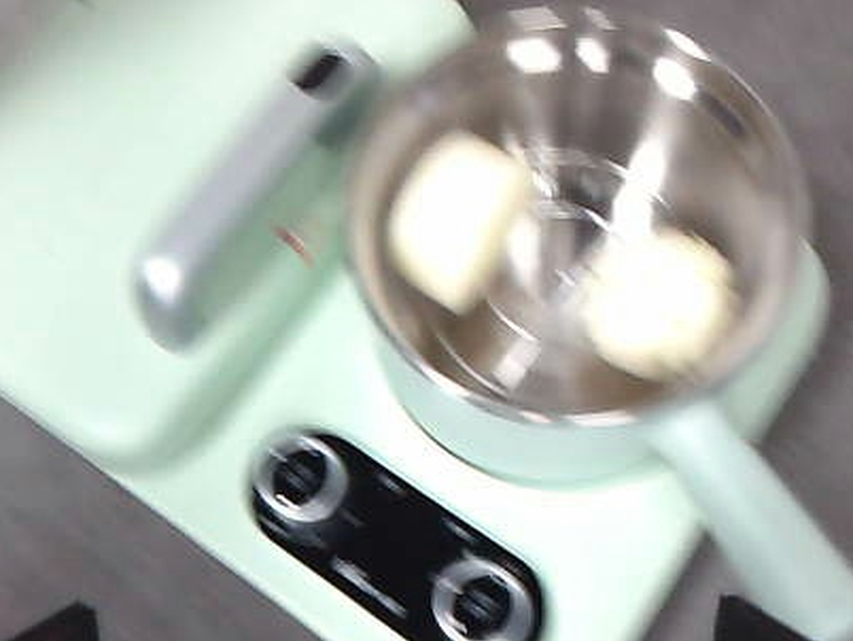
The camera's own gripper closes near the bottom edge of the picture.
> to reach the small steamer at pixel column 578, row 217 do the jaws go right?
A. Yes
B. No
A
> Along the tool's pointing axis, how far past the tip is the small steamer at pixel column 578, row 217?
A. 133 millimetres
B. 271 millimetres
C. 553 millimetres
B
